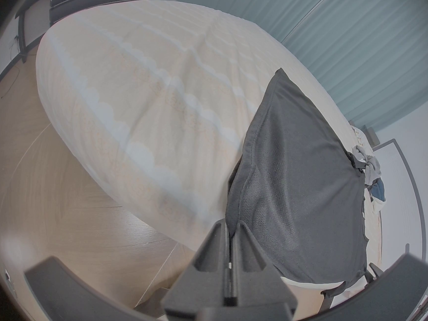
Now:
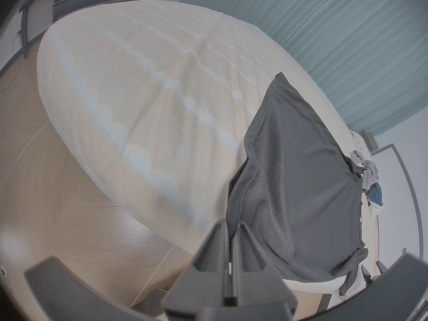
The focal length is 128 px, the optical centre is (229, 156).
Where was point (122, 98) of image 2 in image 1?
[123, 96]
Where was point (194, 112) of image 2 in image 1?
[195, 108]
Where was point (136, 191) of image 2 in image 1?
[139, 189]
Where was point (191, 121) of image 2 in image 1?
[193, 118]
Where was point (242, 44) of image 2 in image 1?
[241, 41]
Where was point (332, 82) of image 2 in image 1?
[332, 77]
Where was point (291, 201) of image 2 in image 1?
[294, 196]
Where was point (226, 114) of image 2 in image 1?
[228, 110]
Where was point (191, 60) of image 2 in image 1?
[190, 58]
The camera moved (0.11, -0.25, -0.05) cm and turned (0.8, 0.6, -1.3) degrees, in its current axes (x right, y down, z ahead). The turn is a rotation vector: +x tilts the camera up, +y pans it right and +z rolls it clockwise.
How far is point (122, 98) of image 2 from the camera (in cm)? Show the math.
Same point in image 1: (123, 96)
Lens distortion: too large to triangulate
Estimated depth: about 9.1 cm
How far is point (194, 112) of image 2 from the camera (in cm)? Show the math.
Same point in image 1: (195, 108)
Lens distortion: small
With the camera's turn undone = (195, 108) rotated by (-0.8, -0.6, 1.3) degrees = (195, 109)
Shift in y = 109 - 112 = -3 px, too small to triangulate
Estimated depth: about 12.5 cm
